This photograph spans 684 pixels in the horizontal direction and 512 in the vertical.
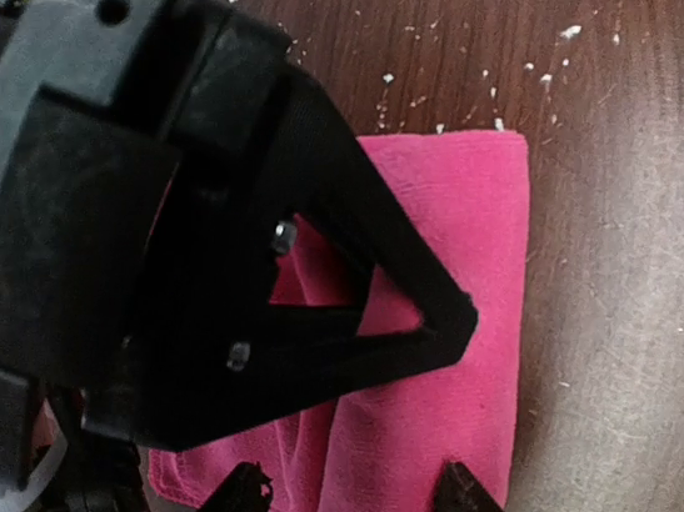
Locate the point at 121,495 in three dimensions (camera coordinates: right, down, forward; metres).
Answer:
(-0.059, 0.063, 0.089)

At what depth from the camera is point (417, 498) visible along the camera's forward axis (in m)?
0.09

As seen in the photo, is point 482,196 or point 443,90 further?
point 443,90

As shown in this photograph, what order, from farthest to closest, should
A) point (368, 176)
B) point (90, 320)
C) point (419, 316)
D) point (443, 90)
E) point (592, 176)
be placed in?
point (443, 90) → point (592, 176) → point (419, 316) → point (368, 176) → point (90, 320)

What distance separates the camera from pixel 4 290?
29 mm

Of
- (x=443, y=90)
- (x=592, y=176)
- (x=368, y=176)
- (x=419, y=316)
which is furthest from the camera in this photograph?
(x=443, y=90)

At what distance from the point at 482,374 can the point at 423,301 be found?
33 mm

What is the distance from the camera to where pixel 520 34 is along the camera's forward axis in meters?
0.13

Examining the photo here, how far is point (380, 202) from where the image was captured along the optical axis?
0.243ft

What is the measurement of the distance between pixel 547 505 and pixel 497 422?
0.169 feet

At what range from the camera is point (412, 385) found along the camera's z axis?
0.333 ft

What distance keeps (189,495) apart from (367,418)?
0.12 meters

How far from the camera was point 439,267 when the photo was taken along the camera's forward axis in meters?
0.09

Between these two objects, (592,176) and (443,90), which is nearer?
(592,176)

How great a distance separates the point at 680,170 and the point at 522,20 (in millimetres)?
76

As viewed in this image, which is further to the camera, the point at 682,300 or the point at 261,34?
the point at 682,300

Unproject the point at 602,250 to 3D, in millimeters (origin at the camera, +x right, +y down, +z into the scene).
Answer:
(83, -2, 116)

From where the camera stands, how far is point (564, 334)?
0.395ft

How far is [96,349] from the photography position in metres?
0.04

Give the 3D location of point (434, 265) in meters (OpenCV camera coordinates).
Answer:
(0.020, 0.002, 0.090)

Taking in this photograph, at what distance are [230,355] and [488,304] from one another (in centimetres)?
7.1

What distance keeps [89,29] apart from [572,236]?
0.437 feet

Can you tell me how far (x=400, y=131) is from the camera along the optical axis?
0.15 m
